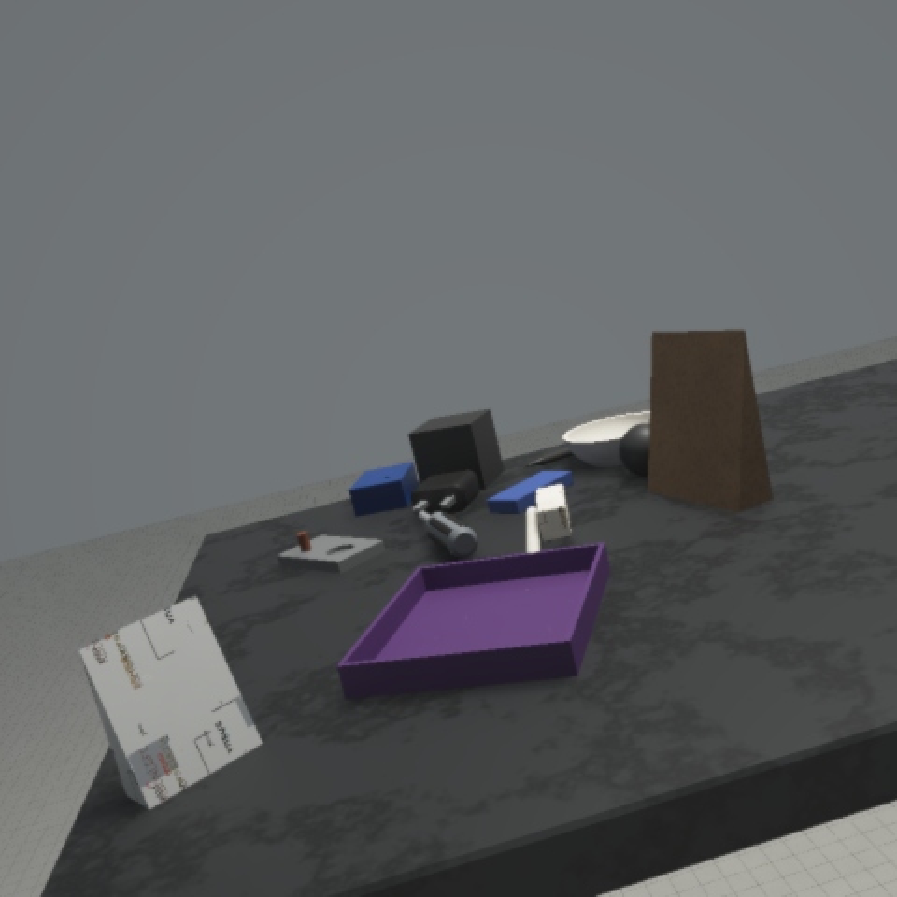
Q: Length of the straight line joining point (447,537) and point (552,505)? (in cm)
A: 7.0
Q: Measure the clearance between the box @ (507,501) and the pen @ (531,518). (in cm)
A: 1.9
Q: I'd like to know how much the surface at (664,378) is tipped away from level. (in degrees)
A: 76
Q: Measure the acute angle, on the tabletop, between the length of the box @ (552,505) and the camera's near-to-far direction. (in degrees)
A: 8
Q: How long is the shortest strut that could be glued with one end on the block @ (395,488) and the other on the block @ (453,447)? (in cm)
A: 1.0
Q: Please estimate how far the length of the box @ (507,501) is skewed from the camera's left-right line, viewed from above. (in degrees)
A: 47
